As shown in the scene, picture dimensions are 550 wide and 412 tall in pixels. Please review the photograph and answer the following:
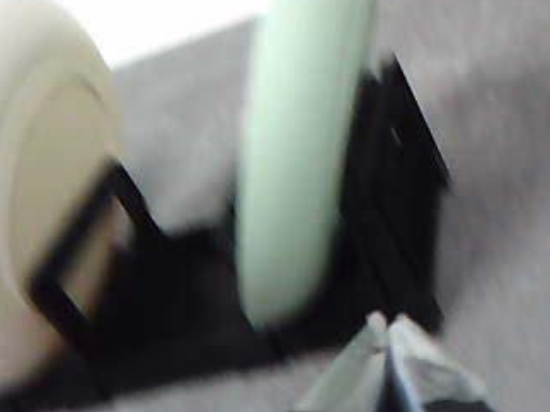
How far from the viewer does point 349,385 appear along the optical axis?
10.4 cm

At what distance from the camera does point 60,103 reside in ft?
1.26

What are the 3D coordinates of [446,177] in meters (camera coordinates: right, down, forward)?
(0.092, -0.015, 0.404)

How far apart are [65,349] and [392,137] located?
0.631 ft

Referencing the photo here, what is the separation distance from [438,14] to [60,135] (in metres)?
0.33

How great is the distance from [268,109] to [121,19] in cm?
66.5

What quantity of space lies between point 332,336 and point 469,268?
0.230ft

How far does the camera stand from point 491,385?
288 mm

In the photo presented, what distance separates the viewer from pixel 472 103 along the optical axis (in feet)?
1.51

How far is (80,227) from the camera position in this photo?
1.351 feet

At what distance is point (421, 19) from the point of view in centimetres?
60.1

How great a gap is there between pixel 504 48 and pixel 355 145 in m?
0.24

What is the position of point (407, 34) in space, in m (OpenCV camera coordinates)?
(0.103, -0.134, 0.591)

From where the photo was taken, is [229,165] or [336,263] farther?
[229,165]

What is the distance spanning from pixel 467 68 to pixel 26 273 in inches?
11.69

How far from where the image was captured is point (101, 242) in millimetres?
443

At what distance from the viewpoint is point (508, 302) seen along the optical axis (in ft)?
1.04

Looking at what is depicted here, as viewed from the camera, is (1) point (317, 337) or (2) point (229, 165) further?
(2) point (229, 165)

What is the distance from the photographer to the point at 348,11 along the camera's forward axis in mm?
267

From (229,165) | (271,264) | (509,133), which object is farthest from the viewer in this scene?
(229,165)

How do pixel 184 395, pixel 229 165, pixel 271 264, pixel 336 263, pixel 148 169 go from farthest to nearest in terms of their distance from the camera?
pixel 148 169 > pixel 229 165 > pixel 184 395 > pixel 336 263 > pixel 271 264

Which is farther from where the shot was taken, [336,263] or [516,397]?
[336,263]

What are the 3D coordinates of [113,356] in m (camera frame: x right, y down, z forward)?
(-0.079, 0.075, 0.402)
